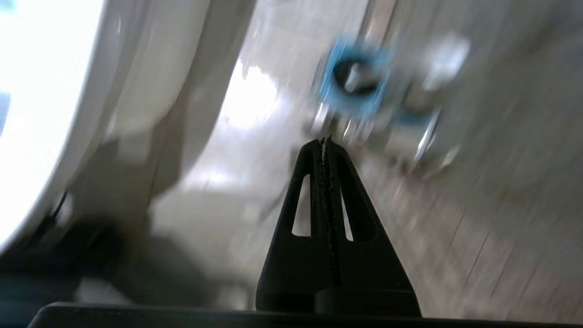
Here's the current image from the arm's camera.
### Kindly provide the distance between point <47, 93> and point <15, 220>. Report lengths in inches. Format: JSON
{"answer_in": 4.2}

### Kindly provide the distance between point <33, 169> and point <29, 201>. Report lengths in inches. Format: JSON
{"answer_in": 1.1}

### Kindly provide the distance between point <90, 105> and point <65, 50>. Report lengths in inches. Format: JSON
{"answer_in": 1.9}

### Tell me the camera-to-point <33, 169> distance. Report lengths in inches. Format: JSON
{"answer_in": 8.7}

